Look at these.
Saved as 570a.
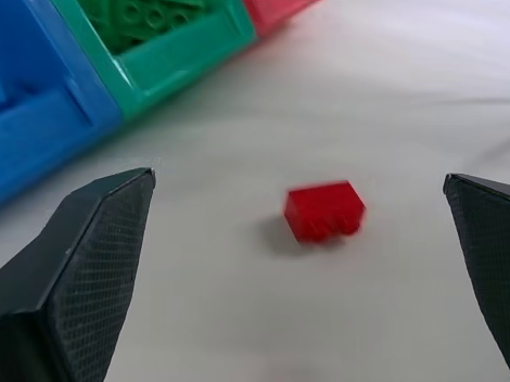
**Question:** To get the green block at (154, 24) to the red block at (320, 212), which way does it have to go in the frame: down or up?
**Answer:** down

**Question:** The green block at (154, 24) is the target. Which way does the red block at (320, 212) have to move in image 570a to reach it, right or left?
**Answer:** left

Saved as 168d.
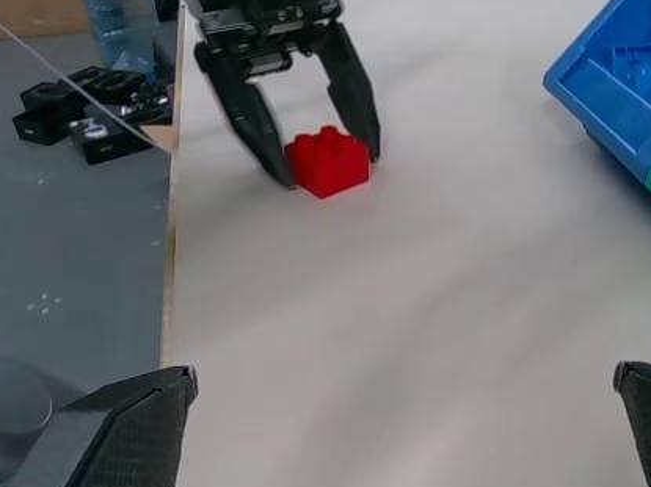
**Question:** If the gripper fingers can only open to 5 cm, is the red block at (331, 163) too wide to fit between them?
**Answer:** no

